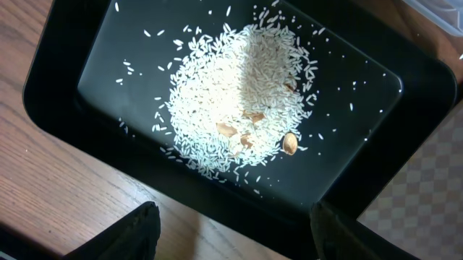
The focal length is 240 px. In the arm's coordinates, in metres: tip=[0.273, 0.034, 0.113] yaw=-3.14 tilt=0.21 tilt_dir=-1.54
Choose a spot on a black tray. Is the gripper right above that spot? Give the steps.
Black tray: pixel (73, 92)
Spot straight below the gripper: (233, 136)
Error right in the image ≈ -0.142 m
Error up in the image ≈ 0.036 m
Image right, in the arm's axes = (cos(yaw), sin(yaw)) = (cos(-3.14), sin(-3.14)) = (-1.000, -0.002)
Image up, in the arm's axes = (-sin(yaw), cos(yaw)) = (0.002, -1.000)
Move = error right × image right + error up × image up = -0.142 × (-1.000, -0.002) + 0.036 × (0.002, -1.000) = (0.142, -0.036) m
Goal = tip + move = (0.273, 0.034) + (0.142, -0.036) = (0.415, -0.002) m
Distance to move = √(0.142² + (-0.036)²) = 0.146 m
Lined up (within 0.02 m)? 0.146 ≥ 0.02, so no
